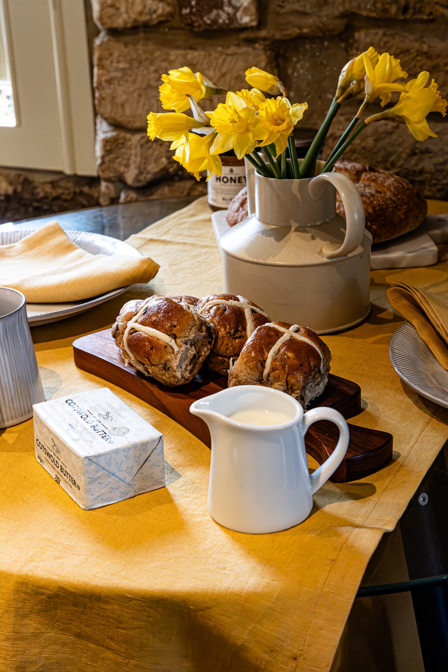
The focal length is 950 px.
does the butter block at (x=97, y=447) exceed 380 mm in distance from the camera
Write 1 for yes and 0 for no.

1

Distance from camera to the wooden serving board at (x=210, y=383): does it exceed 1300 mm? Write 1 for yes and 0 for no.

0

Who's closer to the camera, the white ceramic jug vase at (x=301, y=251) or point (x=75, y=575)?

point (x=75, y=575)

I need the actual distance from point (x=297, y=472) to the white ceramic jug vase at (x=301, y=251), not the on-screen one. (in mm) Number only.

314

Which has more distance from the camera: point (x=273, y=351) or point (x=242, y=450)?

point (x=273, y=351)

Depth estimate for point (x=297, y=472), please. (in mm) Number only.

719

